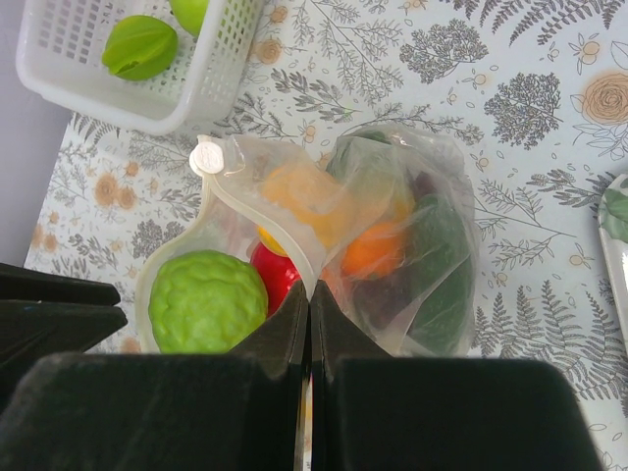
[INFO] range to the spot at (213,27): 12.7 inches.
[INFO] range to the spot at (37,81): 16.2 inches.
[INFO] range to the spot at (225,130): 17.4 inches.
